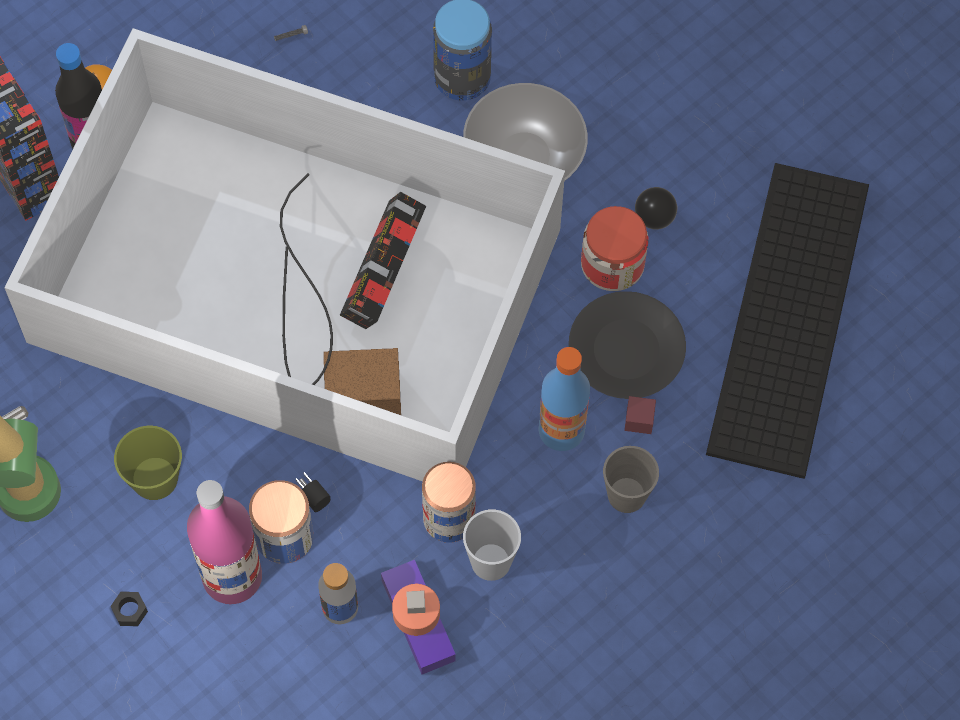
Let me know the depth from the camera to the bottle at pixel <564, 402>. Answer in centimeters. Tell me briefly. Its depth is about 300cm.
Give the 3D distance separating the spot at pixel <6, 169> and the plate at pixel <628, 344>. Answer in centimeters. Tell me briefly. ~84cm
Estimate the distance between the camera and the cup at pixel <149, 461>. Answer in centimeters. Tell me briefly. Close to 313cm.
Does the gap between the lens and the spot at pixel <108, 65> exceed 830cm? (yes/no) No
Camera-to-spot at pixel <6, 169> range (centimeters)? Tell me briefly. Roughly 314cm from the viewpoint.
